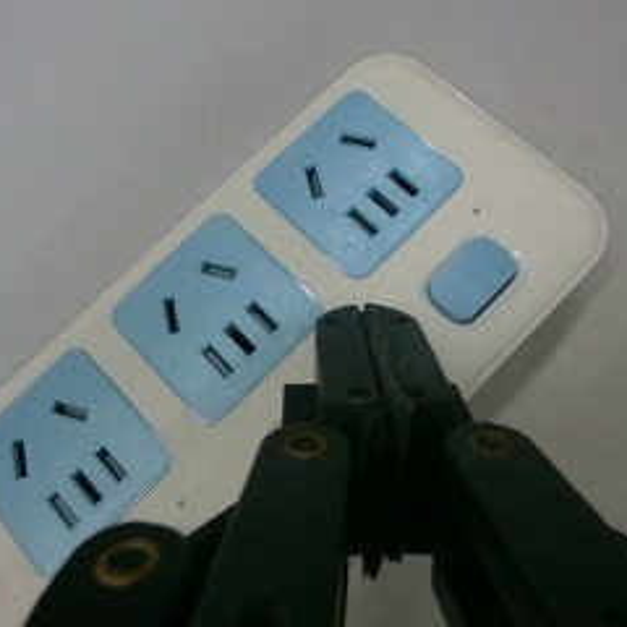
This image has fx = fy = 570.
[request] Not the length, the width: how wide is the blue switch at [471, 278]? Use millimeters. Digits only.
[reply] 13
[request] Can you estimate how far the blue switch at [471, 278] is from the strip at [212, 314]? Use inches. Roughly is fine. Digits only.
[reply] 2
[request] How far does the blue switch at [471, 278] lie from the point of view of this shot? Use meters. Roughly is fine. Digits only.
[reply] 0.12
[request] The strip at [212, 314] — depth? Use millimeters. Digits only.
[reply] 120
